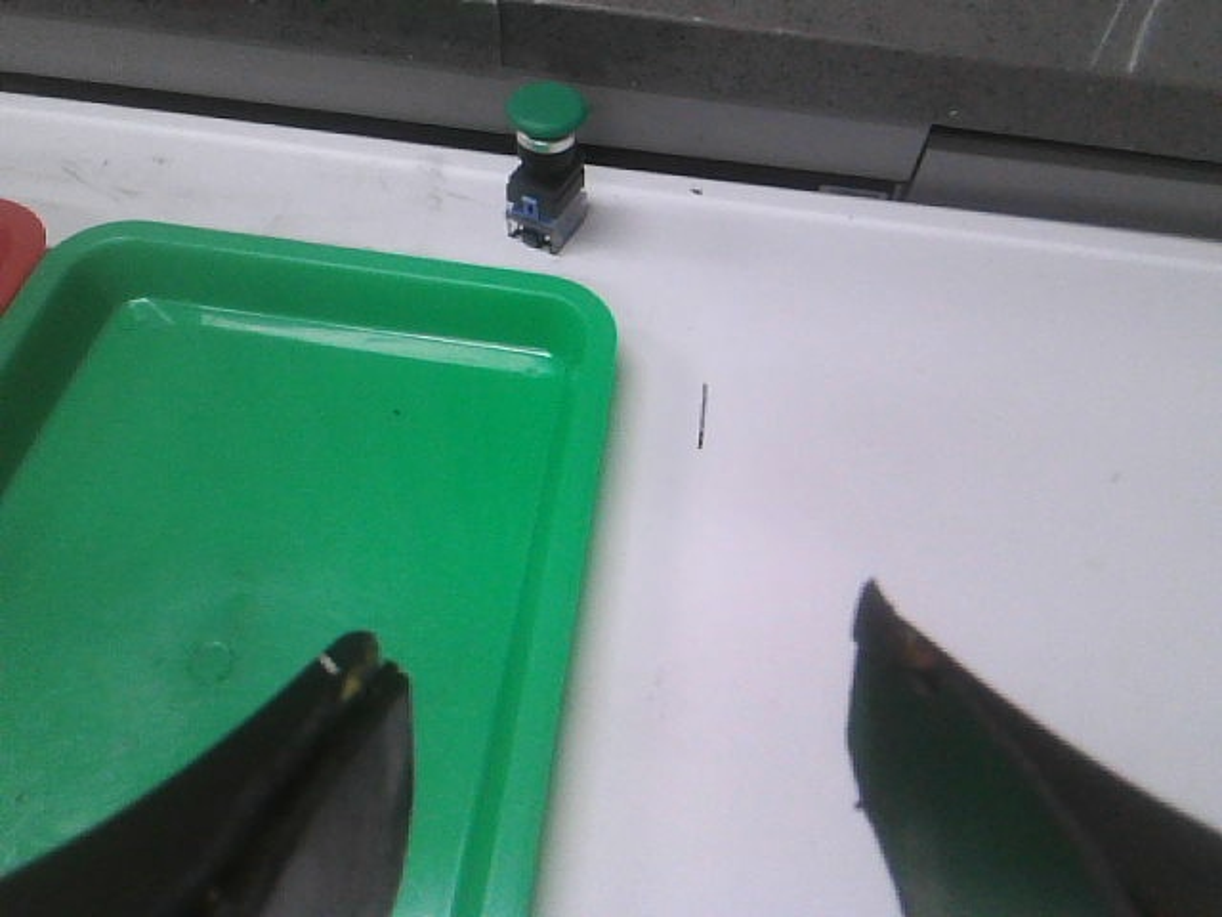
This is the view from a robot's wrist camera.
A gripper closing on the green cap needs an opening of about 3.6 centimeters.
